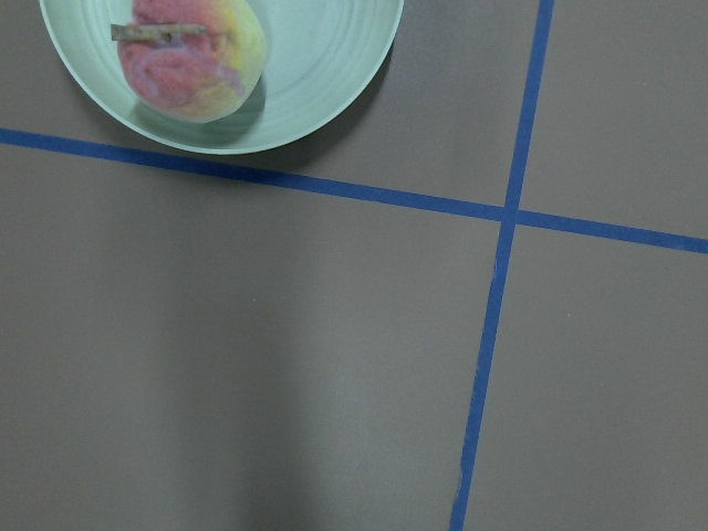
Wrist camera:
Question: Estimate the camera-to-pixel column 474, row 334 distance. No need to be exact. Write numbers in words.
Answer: Fourteen inches.

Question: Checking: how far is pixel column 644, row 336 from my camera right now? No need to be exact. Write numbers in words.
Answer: Fifteen inches.

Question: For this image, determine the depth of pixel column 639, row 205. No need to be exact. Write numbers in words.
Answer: Fourteen inches.

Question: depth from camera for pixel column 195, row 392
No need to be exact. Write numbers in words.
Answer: Fourteen inches.

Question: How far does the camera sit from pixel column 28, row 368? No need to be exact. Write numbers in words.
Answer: Fourteen inches.

